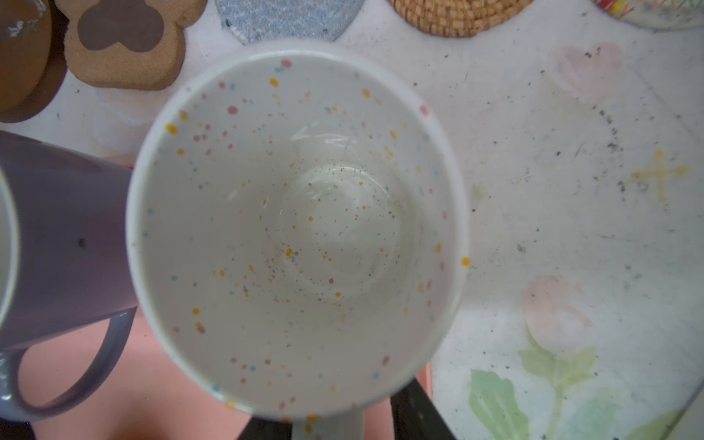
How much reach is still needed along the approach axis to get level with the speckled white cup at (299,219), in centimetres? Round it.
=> 7 cm.
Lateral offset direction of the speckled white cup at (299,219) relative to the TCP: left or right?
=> Left.
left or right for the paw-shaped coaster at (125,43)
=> Left, no doubt.
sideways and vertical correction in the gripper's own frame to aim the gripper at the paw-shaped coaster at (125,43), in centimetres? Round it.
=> Move the gripper 15 cm to the left and 12 cm up.
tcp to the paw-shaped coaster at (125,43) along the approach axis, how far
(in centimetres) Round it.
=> Roughly 14 cm ahead of the tips.
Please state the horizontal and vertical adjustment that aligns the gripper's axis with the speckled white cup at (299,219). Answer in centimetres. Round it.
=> To center the speckled white cup at (299,219) on the tool axis, the gripper moves 3 cm to the left and 3 cm up.
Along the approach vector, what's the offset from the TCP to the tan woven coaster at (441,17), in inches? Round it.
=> 5 in more.
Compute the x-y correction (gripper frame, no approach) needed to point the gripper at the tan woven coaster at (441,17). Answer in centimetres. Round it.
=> To center the tan woven coaster at (441,17) on the tool axis, the gripper moves 5 cm to the right and 13 cm up.
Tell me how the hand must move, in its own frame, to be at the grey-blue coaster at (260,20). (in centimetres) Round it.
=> The hand-frame displacement from the fingertips to the grey-blue coaster at (260,20) is 6 cm to the left, 13 cm up and 13 cm forward.
